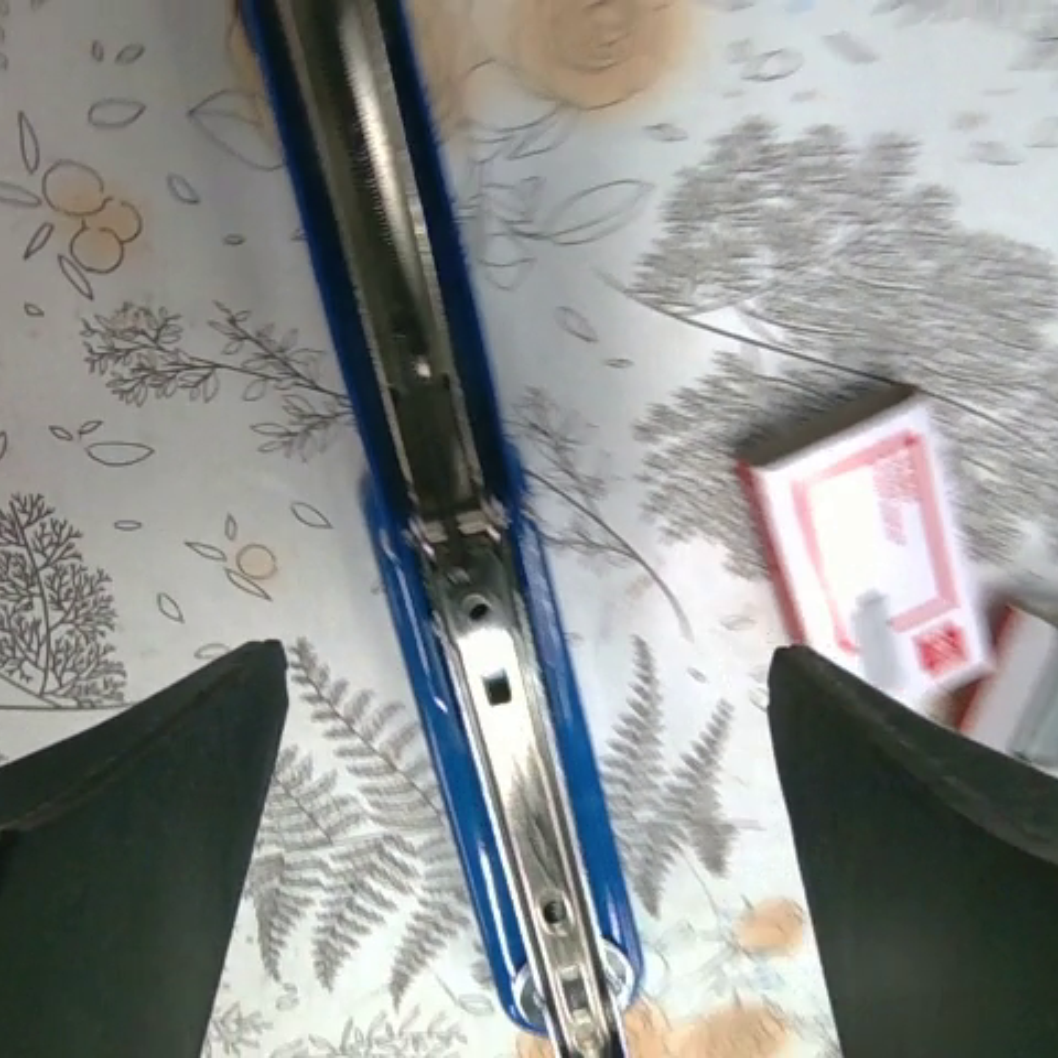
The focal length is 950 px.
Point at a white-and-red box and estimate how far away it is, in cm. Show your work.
Location: (845, 483)
Endpoints: (778, 586), (958, 532)
Size in the image = √((958 - 778)² + (586 - 532)²) = 188 px
Real size ≈ 3.9 cm
Depth = focal length × real size / size in the image = 950 × 3.9 / 188 = 19.7 cm
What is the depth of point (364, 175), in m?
0.138
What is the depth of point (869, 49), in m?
0.169
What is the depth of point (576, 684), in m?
0.204
